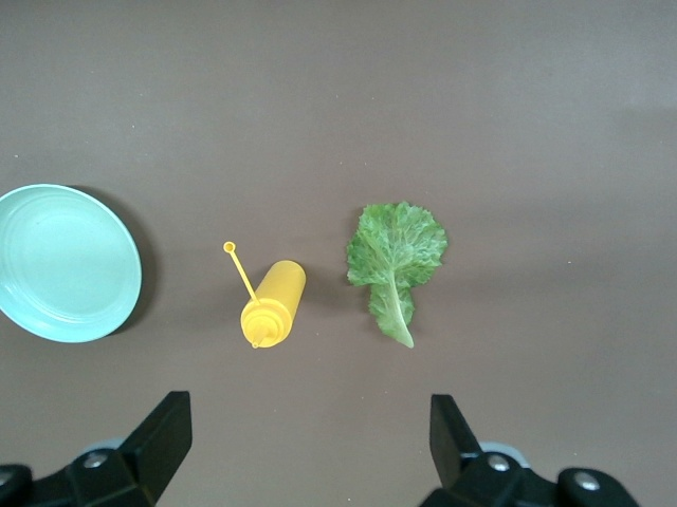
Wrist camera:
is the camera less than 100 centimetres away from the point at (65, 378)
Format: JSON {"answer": true}
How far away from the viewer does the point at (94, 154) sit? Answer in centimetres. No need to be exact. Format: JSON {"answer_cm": 48}
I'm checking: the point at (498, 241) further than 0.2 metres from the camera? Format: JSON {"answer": true}
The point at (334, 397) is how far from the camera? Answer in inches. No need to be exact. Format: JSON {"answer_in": 22}
